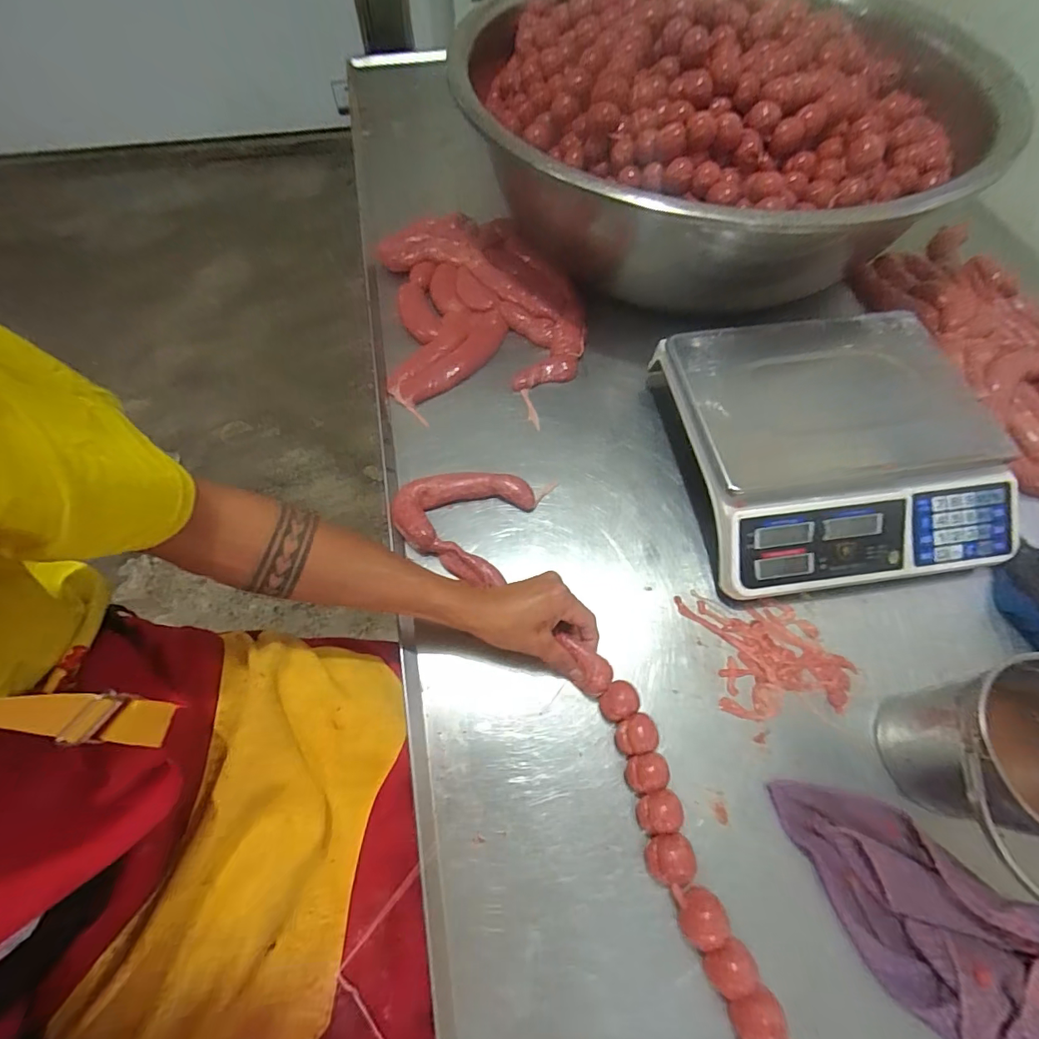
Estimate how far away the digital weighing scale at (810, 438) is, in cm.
55.5
